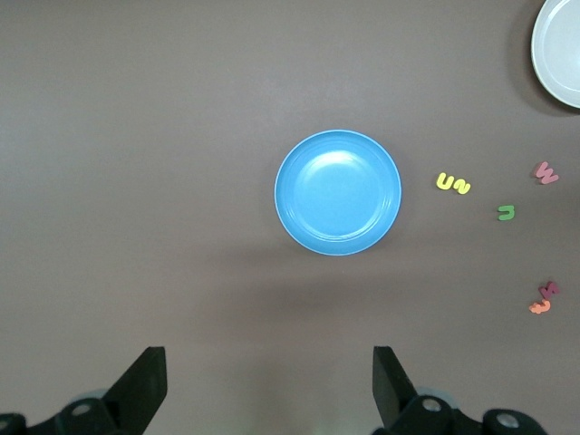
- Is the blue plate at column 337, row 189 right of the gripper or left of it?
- The blue plate at column 337, row 189 is positioned to the gripper's right.
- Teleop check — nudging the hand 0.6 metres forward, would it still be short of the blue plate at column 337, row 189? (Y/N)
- N
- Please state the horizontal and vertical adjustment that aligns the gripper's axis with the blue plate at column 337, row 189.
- In the gripper frame, pointing the fingers straight at the blue plate at column 337, row 189 calls for a shift of 0.081 metres to the right and 0.077 metres up.
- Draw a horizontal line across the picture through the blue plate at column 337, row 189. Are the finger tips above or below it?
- In the picture, the finger tips are below the blue plate at column 337, row 189.
